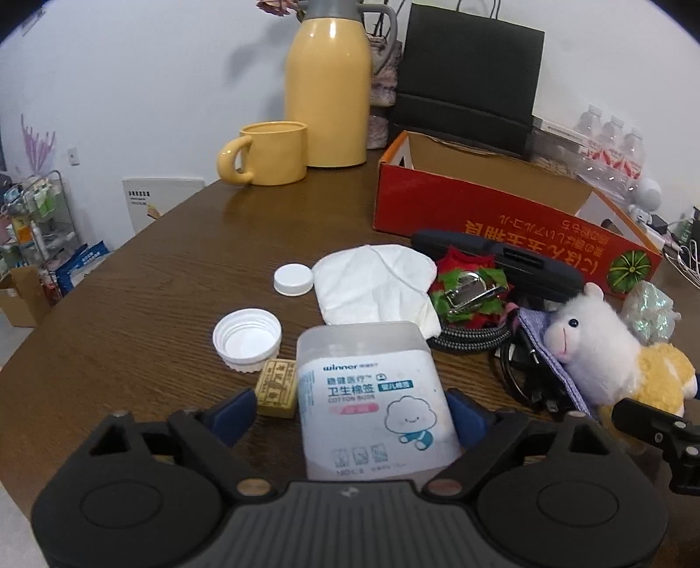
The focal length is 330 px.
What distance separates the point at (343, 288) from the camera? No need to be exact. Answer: 23 cm
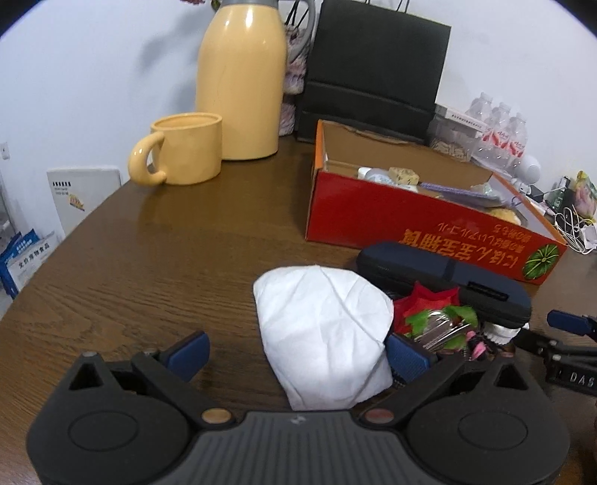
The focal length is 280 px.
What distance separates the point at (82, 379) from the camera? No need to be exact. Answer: 7 cm
